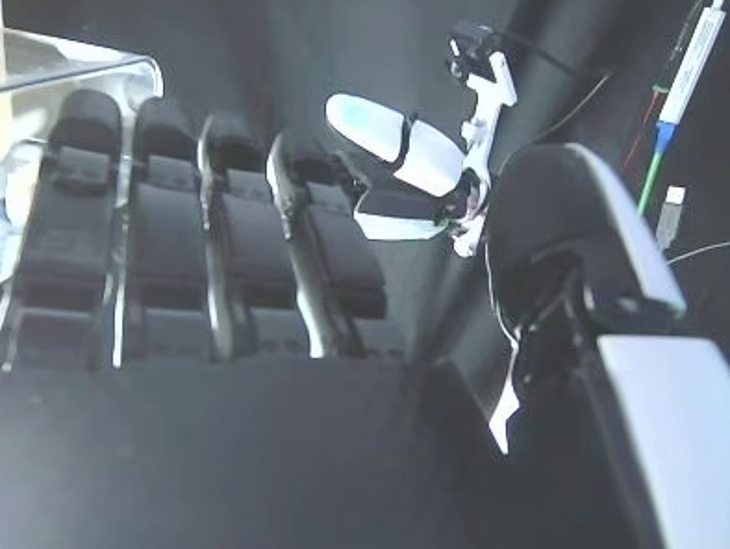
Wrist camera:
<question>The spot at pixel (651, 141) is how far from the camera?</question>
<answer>47.6 cm.</answer>
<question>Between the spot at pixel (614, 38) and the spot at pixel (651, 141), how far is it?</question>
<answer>30.4 cm.</answer>
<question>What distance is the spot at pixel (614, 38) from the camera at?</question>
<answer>71.1 cm.</answer>
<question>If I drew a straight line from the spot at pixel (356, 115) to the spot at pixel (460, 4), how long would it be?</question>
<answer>38.6 cm.</answer>
